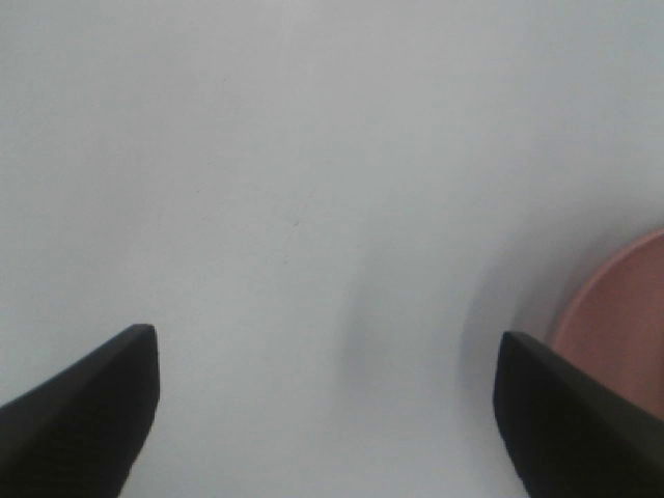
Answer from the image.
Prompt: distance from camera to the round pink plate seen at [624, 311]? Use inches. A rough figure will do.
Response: 11

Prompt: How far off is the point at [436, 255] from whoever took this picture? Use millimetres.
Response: 281

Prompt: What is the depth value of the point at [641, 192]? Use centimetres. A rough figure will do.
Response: 28

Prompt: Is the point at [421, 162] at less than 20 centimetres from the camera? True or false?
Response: False.

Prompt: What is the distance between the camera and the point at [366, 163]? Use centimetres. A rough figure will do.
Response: 29

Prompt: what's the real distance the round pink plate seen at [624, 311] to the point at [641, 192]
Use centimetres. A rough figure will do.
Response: 7

